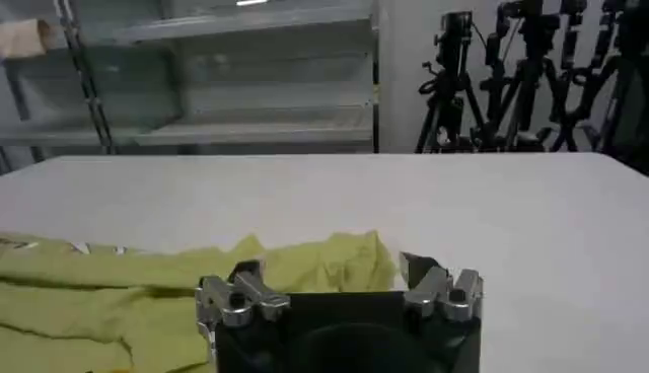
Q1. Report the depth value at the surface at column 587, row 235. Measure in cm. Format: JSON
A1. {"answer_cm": 35.6}

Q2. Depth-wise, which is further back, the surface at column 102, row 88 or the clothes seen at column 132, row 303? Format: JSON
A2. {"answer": "surface at column 102, row 88"}

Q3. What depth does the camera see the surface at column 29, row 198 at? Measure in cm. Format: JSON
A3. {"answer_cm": 58.4}

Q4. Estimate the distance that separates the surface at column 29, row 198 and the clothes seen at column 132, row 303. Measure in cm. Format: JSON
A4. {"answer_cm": 45.6}

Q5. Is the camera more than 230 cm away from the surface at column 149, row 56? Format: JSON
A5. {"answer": false}

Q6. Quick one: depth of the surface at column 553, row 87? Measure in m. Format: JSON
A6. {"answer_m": 1.120}

